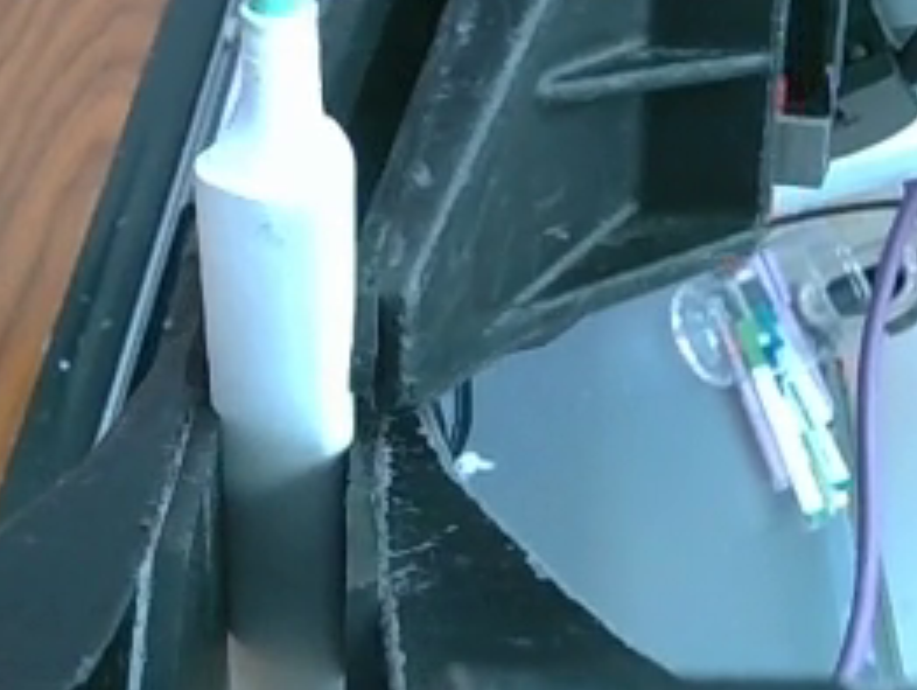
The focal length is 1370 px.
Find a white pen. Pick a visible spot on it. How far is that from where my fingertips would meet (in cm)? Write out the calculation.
Where the fingertips would meet: pixel (296, 380), depth ≈ 14.8 cm
White pen: pixel (274, 180), depth ≈ 10.3 cm
Ahead = object depth - fingertip depth = 10.3 - 14.8 = -4.5 cm
Right of the fingertips ≈ 0.1 cm
Down from the fingertips ≈ -2.2 cm
Distance = √(ahead² + right² + down²) = √((-4.5)² + 0.1² + (-2.2)²) = 5.0 cm
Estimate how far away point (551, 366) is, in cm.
65.8
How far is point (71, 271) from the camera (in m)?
0.44
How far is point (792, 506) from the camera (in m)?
0.82
